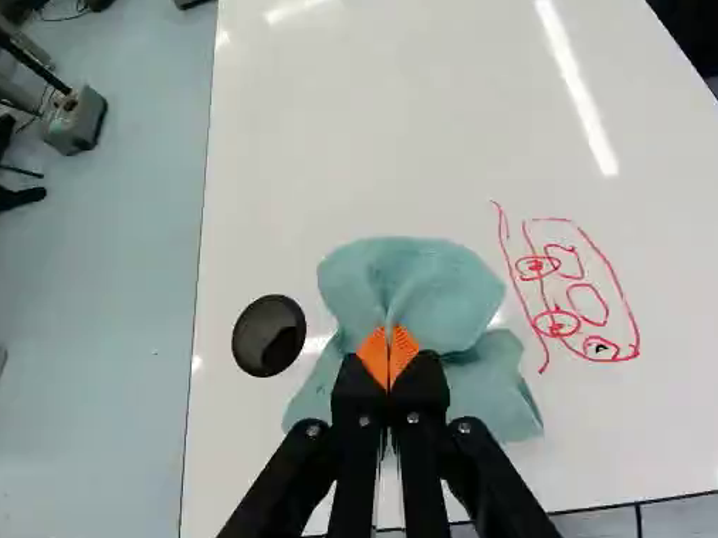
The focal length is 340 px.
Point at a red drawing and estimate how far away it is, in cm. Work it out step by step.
Pixel: (566, 284)
Edge pixels: (517, 294), (611, 265)
Size in pixels = √((611 − 517)² + (294 − 265)²) = 98 px
True size ≈ 8.1 cm
Depth = focal length × true size / size in pixels = 340 × 8.1 / 98 = 28.1 cm
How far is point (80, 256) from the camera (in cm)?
162.9
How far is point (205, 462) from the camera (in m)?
0.31
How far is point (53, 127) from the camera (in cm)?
181.3
